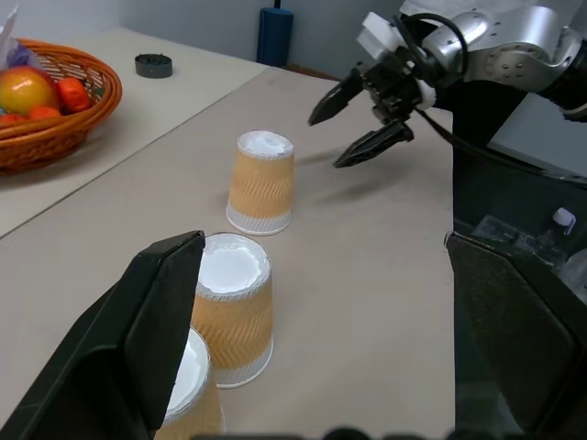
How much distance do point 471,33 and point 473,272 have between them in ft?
1.159

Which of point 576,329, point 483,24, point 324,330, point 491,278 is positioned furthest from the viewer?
point 483,24

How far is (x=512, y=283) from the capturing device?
0.243 ft

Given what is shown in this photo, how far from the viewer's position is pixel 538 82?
34.9cm

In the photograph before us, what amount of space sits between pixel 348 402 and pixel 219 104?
0.479 metres

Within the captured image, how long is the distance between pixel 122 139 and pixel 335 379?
0.378m

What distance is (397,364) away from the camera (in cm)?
26.3

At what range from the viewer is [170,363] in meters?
0.076

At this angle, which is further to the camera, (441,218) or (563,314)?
(441,218)

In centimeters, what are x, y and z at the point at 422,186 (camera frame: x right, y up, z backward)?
(16.5, 4.5, -46.3)

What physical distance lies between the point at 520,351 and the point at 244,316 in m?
0.158

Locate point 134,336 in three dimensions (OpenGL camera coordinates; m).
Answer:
(-0.027, -0.020, -0.061)

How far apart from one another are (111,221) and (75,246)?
0.040m

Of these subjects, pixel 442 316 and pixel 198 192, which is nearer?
pixel 442 316

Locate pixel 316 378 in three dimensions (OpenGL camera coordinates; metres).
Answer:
(0.016, -0.107, -0.247)

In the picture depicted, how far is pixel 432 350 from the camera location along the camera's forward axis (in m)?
0.276

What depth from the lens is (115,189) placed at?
37.2 cm

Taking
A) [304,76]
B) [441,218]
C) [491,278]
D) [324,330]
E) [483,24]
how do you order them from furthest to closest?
[304,76] → [441,218] → [483,24] → [324,330] → [491,278]

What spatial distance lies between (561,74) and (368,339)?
1.026 feet

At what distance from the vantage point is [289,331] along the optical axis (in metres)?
0.273

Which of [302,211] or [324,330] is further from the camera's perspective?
[302,211]

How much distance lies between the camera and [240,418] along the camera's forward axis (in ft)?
0.723

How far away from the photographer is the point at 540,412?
66 millimetres
